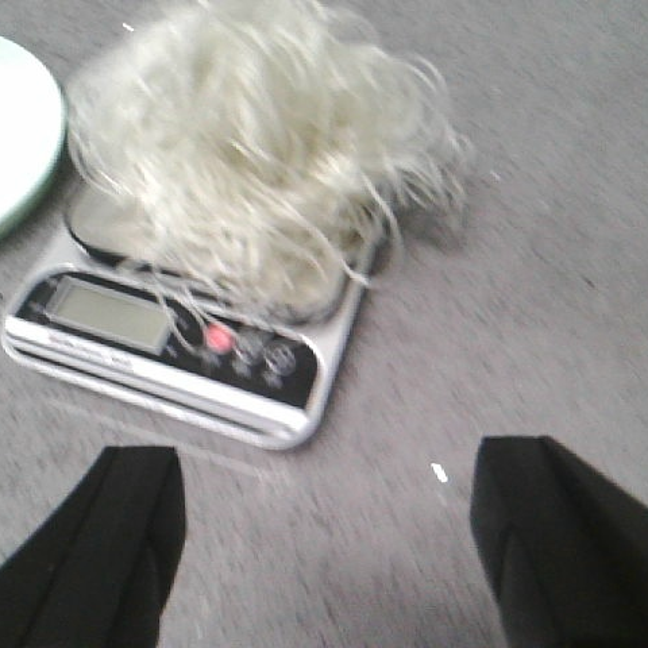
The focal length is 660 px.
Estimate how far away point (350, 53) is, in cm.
29.4
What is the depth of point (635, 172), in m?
0.403
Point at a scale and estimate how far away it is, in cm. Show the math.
Location: (91, 324)
Edges: (34, 268), (336, 374)
Size in pixels = √((336 - 34)² + (374 - 268)²) = 320 px
True size ≈ 15.3 cm
Depth = focal length · true size / size in pixels = 660 · 15.3 / 320 = 31.6 cm
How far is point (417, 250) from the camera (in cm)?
36.4
